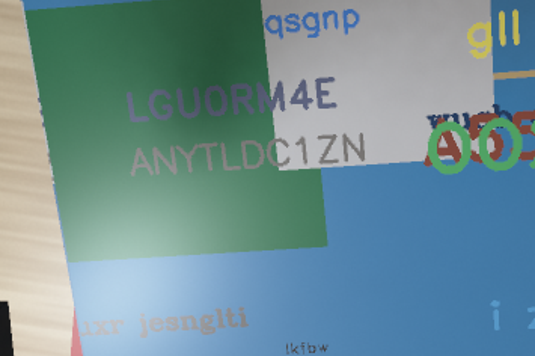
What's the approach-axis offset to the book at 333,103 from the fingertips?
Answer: 4.5 centimetres
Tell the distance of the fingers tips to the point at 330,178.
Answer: 4.8 centimetres
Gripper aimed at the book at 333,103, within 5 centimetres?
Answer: yes
